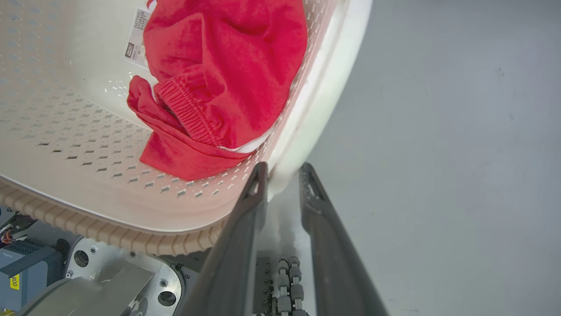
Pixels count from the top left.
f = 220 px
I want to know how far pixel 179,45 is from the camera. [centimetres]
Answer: 17.3 cm
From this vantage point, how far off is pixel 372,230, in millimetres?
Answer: 403 mm
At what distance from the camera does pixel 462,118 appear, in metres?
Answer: 0.377 m
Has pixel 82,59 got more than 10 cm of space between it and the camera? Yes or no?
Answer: yes
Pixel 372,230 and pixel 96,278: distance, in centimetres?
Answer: 50.3 cm
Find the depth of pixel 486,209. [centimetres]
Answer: 39.1 cm
